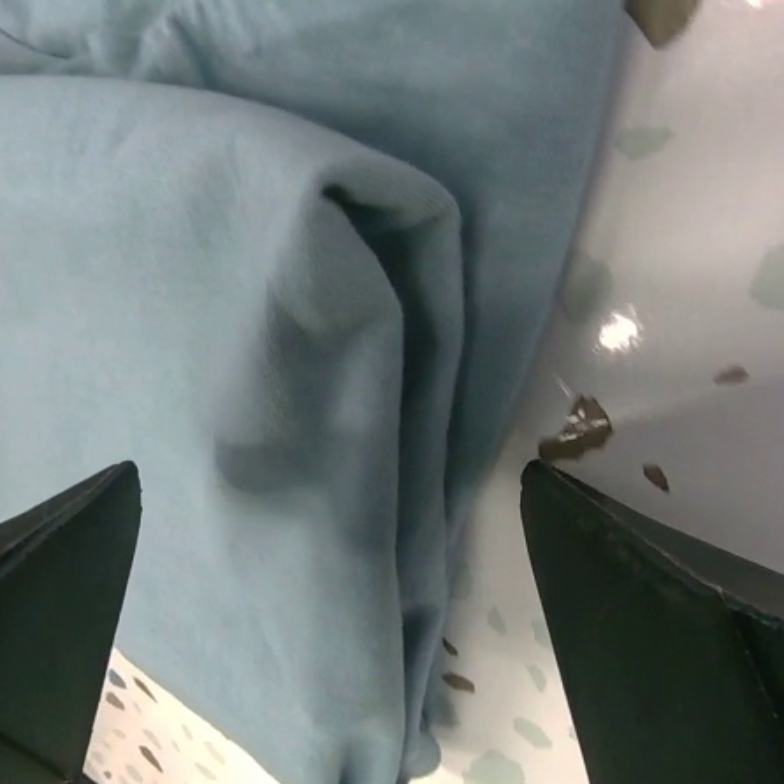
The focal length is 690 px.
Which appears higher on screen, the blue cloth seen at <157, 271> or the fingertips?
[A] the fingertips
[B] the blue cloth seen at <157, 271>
[B] the blue cloth seen at <157, 271>
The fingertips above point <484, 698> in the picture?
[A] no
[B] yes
[B] yes
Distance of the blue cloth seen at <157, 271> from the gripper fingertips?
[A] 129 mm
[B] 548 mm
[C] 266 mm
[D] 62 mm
[D] 62 mm
